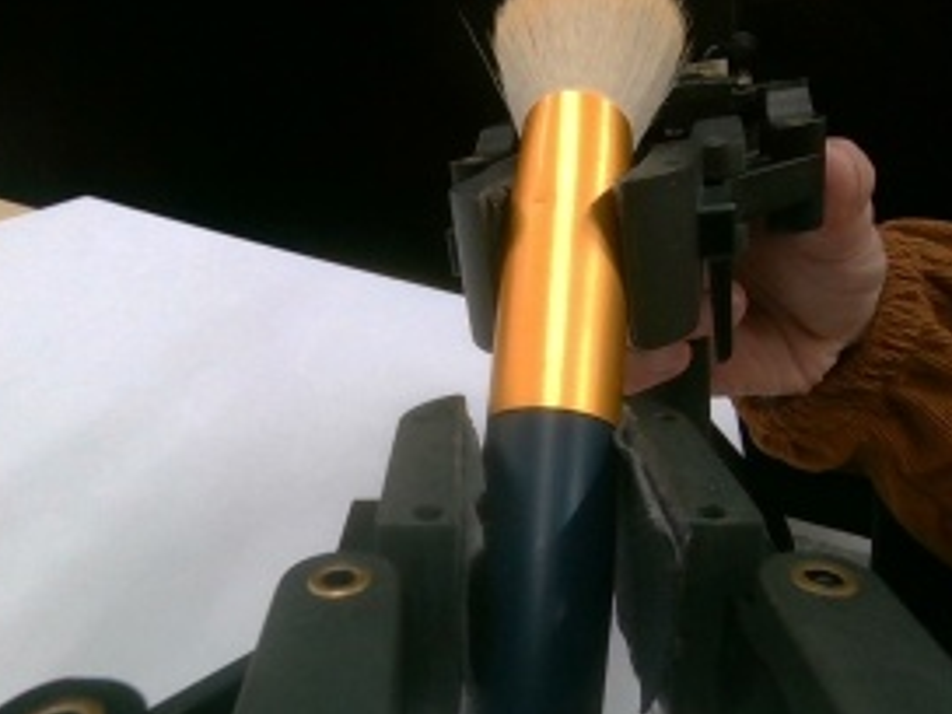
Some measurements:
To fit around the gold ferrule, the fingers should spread 1.3 cm.
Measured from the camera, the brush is 10.1 cm away.
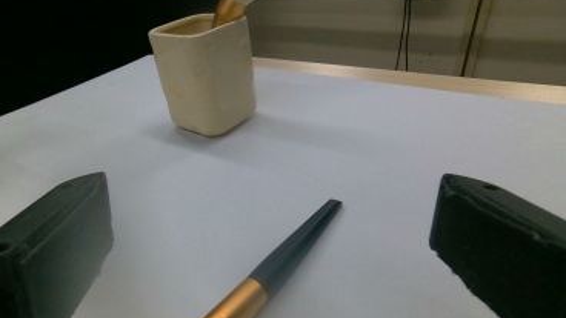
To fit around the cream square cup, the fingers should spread 9.6 cm.
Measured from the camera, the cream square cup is 30.3 cm away.
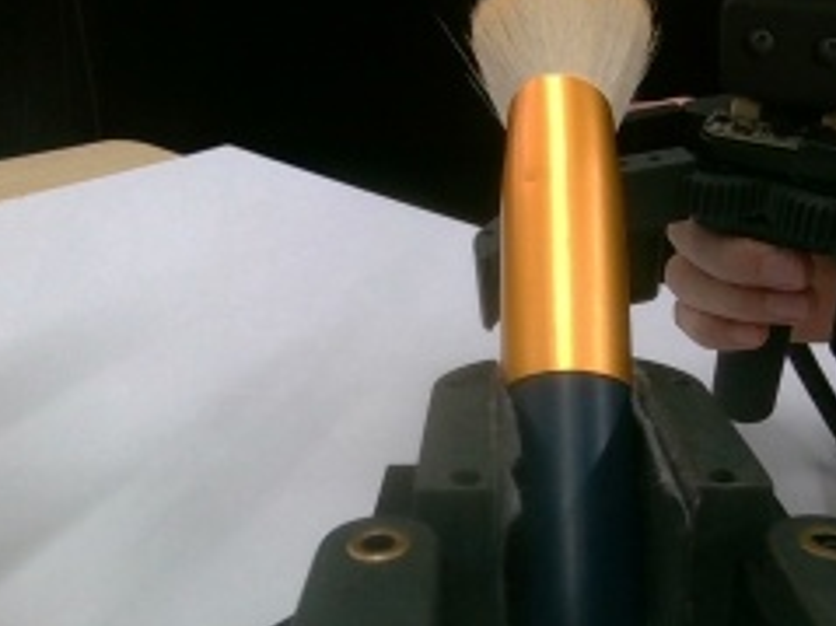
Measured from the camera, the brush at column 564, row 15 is 9.9 cm away.
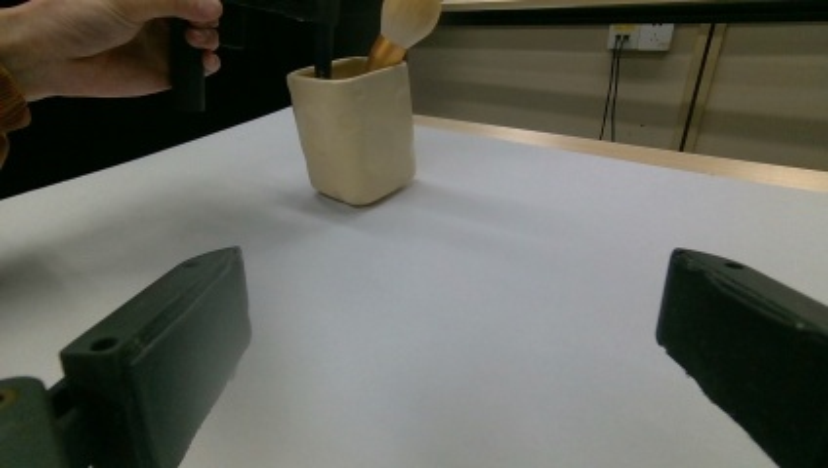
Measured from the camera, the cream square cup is 31.9 cm away.
